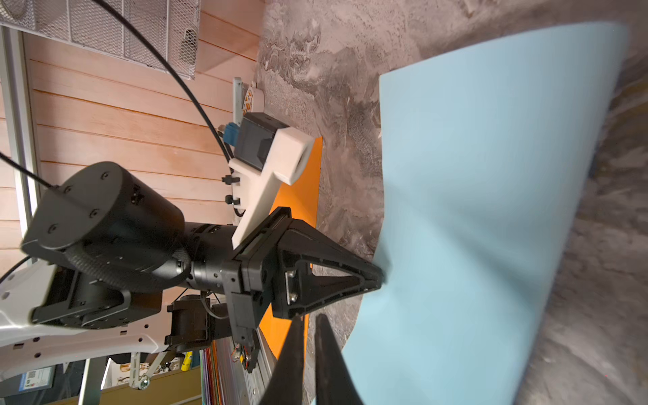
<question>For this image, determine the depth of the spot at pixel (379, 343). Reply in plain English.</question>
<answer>Roughly 178 mm.</answer>
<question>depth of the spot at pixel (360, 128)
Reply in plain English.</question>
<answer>209 mm or so.</answer>
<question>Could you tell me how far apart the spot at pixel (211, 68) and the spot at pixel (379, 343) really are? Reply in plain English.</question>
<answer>634 mm or so.</answer>
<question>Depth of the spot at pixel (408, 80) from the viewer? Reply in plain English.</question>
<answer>About 165 mm.</answer>
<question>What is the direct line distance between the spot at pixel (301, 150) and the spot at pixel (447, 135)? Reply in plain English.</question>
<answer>Roughly 90 mm.</answer>
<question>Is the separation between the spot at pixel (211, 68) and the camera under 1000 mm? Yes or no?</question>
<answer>Yes</answer>
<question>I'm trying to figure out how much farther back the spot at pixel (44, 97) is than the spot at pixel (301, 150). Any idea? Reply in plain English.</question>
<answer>The spot at pixel (44, 97) is farther by 315 mm.</answer>
